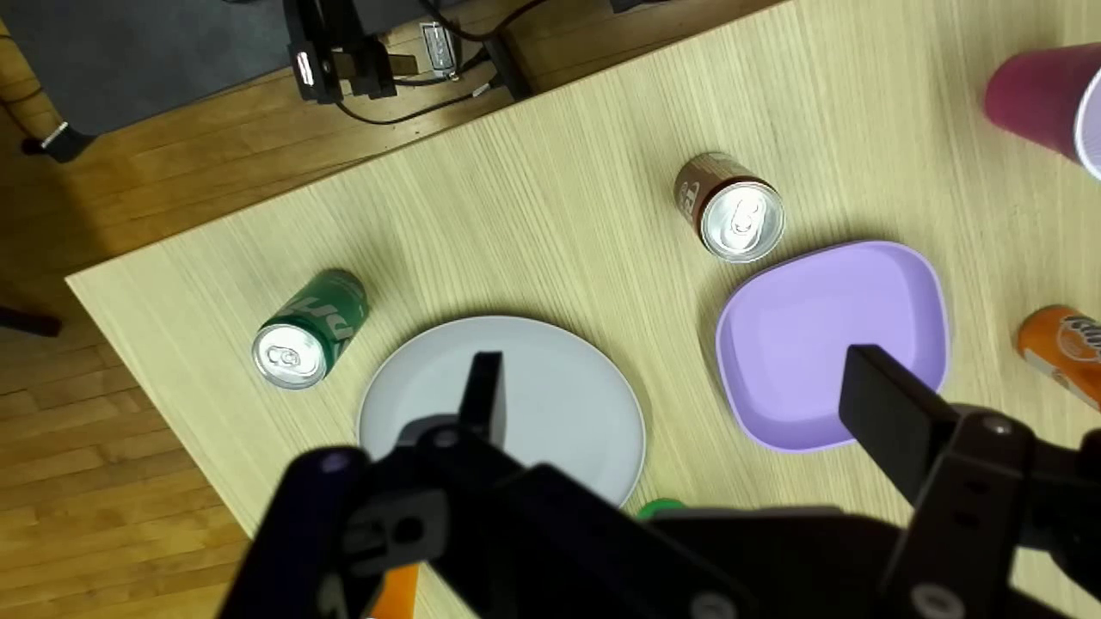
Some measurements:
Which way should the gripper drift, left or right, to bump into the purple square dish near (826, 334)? Right.
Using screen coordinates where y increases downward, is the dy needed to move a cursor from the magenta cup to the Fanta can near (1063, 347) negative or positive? Positive.
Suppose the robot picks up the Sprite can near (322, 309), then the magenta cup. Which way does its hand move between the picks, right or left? Right.
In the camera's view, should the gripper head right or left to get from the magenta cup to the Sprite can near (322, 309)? Left.
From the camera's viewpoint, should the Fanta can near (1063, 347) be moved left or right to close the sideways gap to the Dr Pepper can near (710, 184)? Left.
